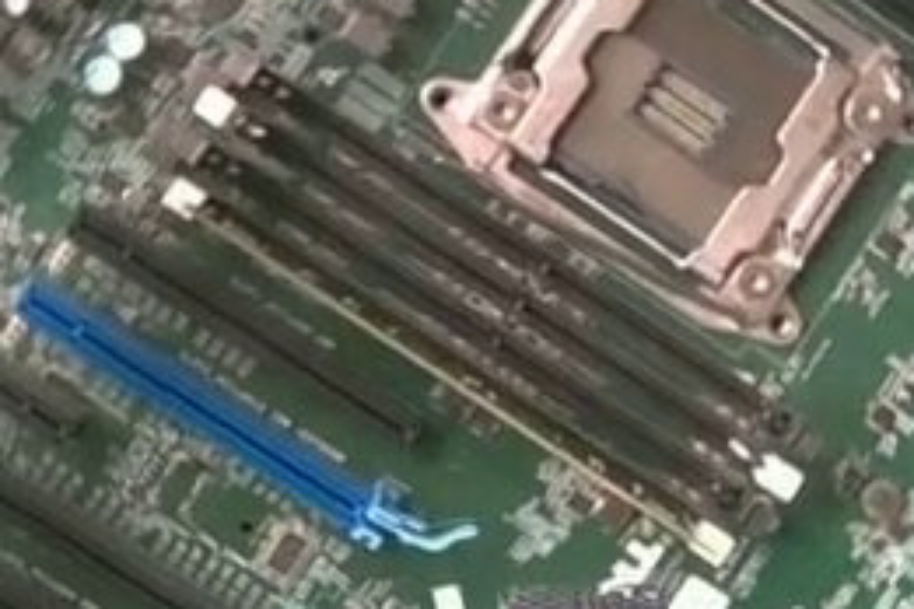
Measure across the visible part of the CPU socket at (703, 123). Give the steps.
Physical size ≈ 8.4 cm
Endpoints: (531, 12), (840, 211)
Size in pixels = √((840 − 531)² + (211 − 12)²) = 368 px
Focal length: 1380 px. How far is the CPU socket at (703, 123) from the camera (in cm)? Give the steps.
Distance = focal length × physical size ÷ size in pixels = 1380 × 8.4 ÷ 368 = 31.5 cm
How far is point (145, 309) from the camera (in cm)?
31.5
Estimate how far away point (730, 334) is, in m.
0.32
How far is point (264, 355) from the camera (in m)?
0.31
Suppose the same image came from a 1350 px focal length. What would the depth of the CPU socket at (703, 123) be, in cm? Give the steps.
Distance = focal length × physical size ÷ size in pixels = 1350 × 8.4 ÷ 368 = 30.8 cm
